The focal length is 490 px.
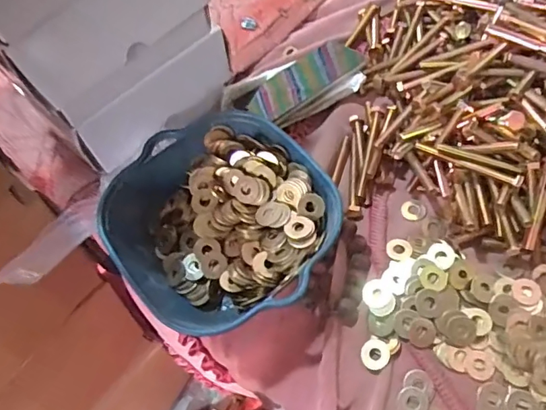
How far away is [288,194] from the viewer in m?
0.439

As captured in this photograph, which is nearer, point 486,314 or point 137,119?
point 486,314

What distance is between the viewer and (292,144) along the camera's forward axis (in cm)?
46.5

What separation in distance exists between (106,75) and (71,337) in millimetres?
298

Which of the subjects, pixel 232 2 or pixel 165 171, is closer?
pixel 165 171

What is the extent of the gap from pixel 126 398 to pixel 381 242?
18.57 inches

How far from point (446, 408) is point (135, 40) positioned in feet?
1.330

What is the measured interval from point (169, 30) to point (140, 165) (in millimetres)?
126

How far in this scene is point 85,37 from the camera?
39.3 centimetres

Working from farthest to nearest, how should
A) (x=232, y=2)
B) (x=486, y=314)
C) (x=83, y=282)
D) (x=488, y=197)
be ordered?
(x=232, y=2), (x=83, y=282), (x=488, y=197), (x=486, y=314)

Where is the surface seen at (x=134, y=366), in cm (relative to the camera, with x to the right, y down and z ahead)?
(-19.6, 22.9, 70.7)

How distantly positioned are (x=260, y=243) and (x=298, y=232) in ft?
0.125

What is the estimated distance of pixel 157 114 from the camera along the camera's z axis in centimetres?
50.3

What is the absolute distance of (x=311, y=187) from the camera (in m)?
0.443

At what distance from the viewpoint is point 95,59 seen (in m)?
0.411

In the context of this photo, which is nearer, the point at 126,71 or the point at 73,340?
the point at 126,71

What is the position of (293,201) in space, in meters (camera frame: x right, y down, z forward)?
(0.019, -0.003, 0.436)

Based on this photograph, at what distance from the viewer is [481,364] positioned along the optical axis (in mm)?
403

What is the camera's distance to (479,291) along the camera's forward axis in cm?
42.8

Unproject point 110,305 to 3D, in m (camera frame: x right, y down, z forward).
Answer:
(-0.198, 0.122, 0.610)

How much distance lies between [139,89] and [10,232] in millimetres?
167

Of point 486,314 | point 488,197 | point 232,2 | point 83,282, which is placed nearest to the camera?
point 486,314

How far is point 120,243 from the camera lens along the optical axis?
0.441 metres
